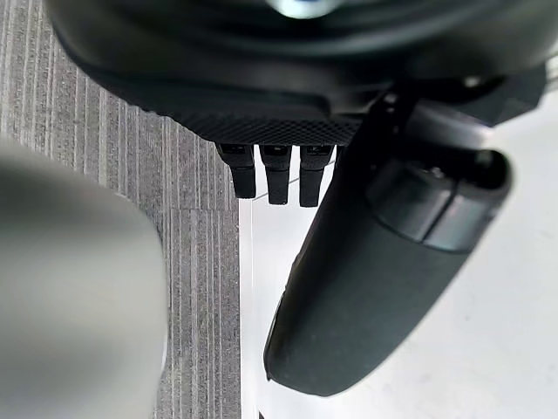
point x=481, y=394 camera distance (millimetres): 162
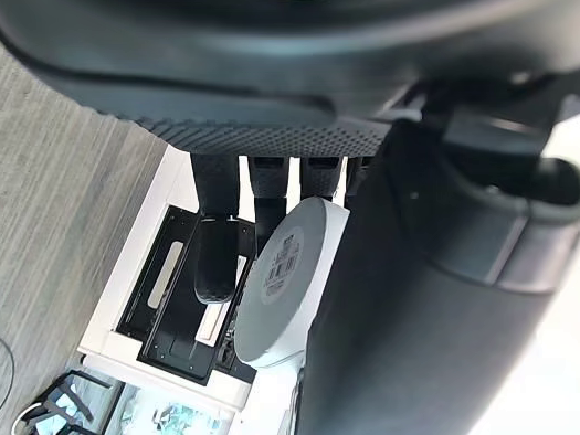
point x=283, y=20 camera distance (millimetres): 43
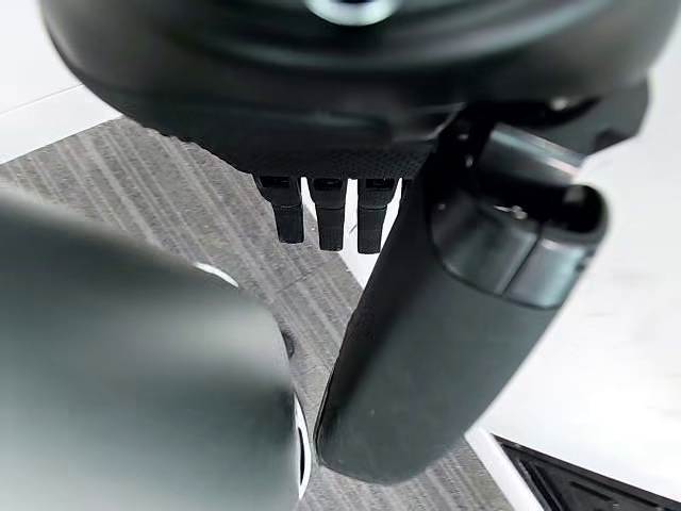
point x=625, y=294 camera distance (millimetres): 223
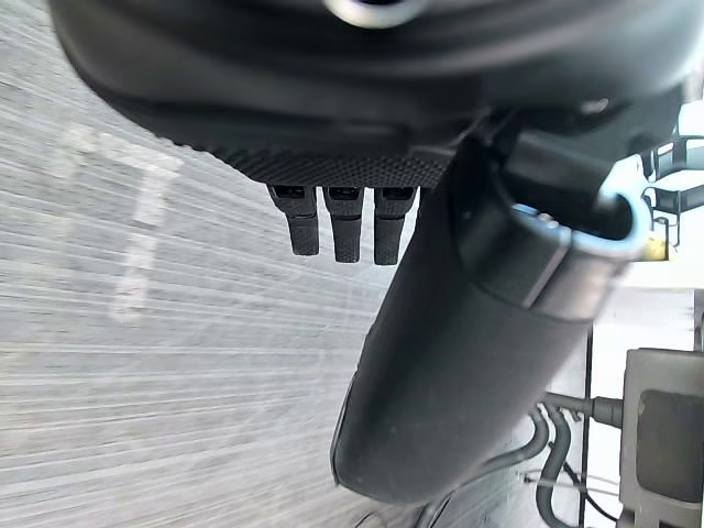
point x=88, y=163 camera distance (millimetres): 478
